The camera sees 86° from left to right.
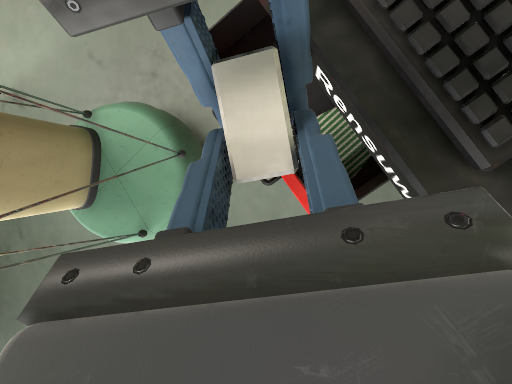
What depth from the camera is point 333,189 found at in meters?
0.09

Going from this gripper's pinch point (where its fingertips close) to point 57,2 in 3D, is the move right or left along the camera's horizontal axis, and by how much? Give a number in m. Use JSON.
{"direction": "left", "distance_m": 0.066}

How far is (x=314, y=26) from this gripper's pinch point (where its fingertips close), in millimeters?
115

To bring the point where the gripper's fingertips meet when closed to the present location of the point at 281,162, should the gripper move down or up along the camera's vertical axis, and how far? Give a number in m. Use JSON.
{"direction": "down", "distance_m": 0.018}

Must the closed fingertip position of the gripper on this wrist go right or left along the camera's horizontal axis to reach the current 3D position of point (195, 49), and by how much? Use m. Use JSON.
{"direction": "left", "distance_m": 0.029}

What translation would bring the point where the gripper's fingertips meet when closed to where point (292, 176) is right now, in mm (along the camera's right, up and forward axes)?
(67, -1, 377)

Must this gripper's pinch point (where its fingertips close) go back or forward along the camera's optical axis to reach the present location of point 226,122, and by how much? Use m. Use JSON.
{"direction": "back", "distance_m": 0.029}

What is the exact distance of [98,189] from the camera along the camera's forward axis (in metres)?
0.97

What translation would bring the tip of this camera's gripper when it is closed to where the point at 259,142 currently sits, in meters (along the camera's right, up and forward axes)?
(-0.002, -0.009, -0.030)

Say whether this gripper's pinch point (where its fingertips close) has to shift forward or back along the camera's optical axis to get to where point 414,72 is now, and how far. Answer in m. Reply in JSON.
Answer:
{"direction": "forward", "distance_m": 0.033}

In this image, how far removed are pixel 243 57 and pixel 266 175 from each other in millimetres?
51

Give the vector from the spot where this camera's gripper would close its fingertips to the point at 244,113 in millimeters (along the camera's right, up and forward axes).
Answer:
(-9, 3, -30)

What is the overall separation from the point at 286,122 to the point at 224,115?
0.090ft

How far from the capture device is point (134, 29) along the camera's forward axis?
1135mm

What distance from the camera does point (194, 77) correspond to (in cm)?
13.0

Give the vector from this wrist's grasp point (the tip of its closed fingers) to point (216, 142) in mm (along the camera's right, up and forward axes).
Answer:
(-23, -6, -14)

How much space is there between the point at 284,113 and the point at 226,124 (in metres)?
0.03

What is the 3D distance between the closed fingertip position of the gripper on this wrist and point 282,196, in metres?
0.95

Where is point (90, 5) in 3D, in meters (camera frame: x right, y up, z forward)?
(-0.053, 0.060, 0.088)

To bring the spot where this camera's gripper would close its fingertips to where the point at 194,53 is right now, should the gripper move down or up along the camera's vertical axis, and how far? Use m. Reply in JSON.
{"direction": "up", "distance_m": 0.029}
